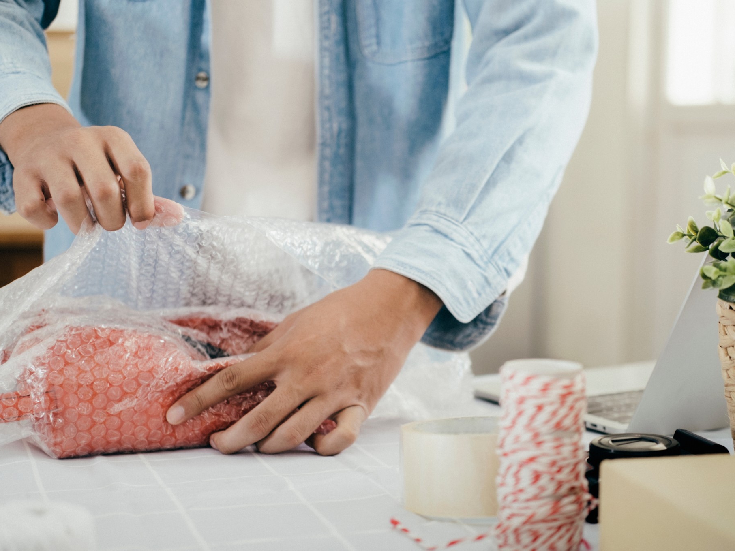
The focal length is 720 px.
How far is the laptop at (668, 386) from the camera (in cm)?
61.9
